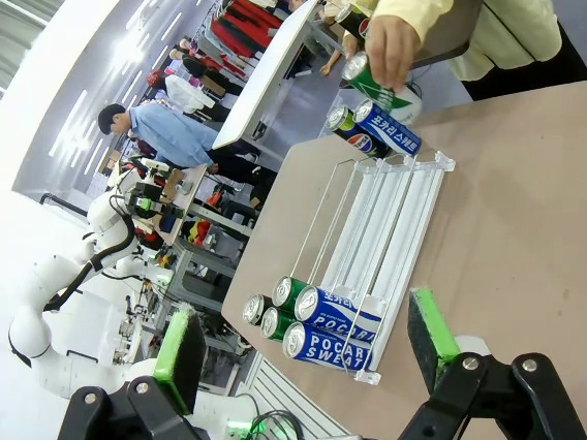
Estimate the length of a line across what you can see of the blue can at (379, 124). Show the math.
Real size ≈ 13.7 cm
Edges: (357, 107), (416, 152)
Size in pixels = √((416 - 357)² + (152 - 107)²) = 74 px
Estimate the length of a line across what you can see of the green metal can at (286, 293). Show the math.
Real size ≈ 4.8 cm
Edges: (280, 307), (294, 279)
Size in pixels = √((294 - 280)² + (307 - 279)²) = 31 px
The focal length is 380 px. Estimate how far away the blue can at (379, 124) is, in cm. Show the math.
Distance from the camera = focal length × real size / size in pixels = 380 × 13.7 / 74 = 70.4 cm
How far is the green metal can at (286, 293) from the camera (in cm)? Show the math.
Distance from the camera = focal length × real size / size in pixels = 380 × 4.8 / 31 = 58.8 cm
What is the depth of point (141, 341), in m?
2.223
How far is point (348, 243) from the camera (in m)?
0.728
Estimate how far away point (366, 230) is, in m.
0.700
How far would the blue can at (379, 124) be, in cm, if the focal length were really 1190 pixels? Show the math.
Distance from the camera = focal length × real size / size in pixels = 1190 × 13.7 / 74 = 220.3 cm
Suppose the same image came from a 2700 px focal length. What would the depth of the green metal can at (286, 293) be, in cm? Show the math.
Distance from the camera = focal length × real size / size in pixels = 2700 × 4.8 / 31 = 418.1 cm
